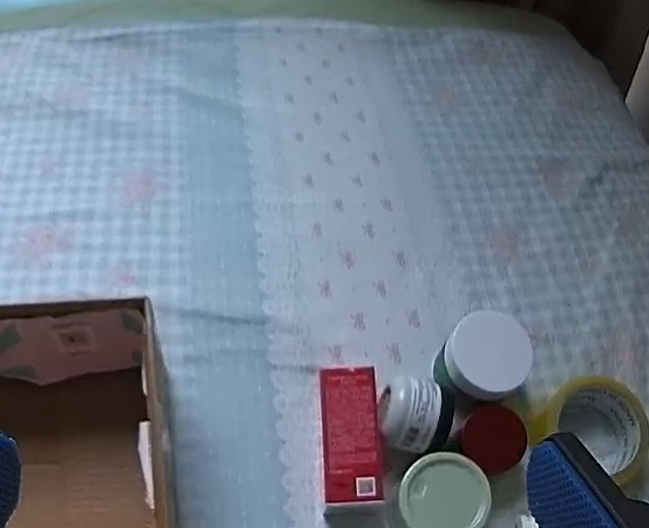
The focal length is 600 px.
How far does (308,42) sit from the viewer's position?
70.9 cm

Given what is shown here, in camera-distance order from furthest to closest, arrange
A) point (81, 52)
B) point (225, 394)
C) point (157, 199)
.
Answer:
point (81, 52) > point (157, 199) > point (225, 394)

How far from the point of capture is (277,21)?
0.728 metres

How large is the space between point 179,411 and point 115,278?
0.136m

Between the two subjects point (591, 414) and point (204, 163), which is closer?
point (591, 414)

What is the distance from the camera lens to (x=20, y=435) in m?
0.415

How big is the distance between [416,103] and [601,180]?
233mm

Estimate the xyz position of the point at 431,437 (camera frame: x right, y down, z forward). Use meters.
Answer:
(0.079, 0.125, 0.423)

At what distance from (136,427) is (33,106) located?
399 millimetres

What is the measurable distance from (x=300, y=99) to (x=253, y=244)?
0.667 ft

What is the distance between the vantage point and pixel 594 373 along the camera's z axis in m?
0.503

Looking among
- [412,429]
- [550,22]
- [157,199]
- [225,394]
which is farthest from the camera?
[550,22]

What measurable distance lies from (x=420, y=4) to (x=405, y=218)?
0.401m

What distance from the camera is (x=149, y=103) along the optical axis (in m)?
0.630

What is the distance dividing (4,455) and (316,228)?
46.9 cm

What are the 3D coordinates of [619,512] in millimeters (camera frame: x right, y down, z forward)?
(50, 41, 87)

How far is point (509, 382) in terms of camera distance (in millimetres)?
439

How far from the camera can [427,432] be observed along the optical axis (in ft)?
1.382

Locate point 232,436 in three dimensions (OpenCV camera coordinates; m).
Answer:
(-0.069, 0.132, 0.448)

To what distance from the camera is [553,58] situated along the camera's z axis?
0.763 meters

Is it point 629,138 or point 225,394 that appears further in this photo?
point 629,138

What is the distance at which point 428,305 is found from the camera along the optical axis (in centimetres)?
52.8

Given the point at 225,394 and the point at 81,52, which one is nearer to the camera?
the point at 225,394
